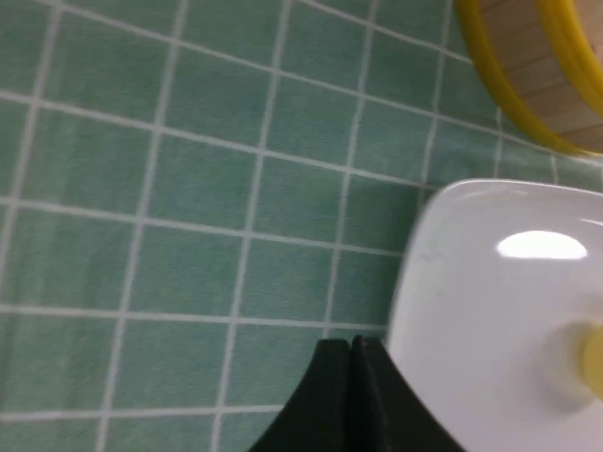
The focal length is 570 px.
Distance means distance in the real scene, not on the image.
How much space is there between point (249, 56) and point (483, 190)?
142 millimetres

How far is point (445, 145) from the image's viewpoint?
318 millimetres

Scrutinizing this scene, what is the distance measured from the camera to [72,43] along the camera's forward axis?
0.237 meters

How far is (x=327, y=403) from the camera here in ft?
0.289

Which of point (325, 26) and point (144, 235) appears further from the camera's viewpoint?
point (325, 26)

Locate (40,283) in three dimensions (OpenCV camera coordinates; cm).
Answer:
(-10.2, 2.3, 22.7)

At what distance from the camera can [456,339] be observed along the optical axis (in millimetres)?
305

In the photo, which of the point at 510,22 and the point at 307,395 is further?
the point at 510,22

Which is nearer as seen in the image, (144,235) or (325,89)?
(144,235)

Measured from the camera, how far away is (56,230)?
0.757 feet

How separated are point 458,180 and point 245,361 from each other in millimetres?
156

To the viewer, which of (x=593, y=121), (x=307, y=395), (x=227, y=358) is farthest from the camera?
(x=593, y=121)

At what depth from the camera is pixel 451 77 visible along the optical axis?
1.064ft

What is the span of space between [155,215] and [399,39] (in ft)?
0.538

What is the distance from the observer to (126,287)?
241 mm

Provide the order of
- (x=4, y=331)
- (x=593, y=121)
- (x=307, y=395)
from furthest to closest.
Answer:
(x=593, y=121) > (x=4, y=331) > (x=307, y=395)

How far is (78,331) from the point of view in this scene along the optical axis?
232mm

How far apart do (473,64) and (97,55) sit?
8.14 inches

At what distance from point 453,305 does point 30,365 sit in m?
0.204

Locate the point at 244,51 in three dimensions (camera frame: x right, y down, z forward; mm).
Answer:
(-27, -83, 270)

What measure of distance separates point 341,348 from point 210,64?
0.189m

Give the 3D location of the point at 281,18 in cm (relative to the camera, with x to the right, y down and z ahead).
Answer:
(-1.0, -10.1, 28.0)

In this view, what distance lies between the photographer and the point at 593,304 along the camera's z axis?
0.355m
